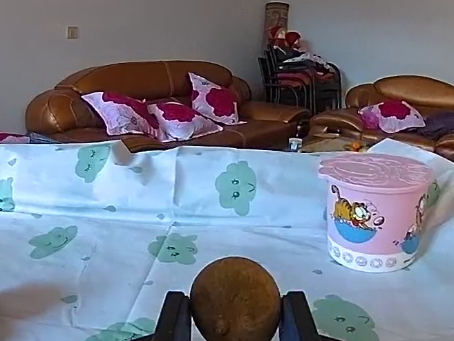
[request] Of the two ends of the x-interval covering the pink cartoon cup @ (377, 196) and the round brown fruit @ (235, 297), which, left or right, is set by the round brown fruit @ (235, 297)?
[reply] left
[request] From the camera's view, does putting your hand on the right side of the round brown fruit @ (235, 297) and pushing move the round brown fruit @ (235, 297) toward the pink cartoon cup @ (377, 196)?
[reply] no
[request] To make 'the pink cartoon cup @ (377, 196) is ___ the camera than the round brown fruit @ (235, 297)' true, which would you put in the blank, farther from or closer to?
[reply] farther from
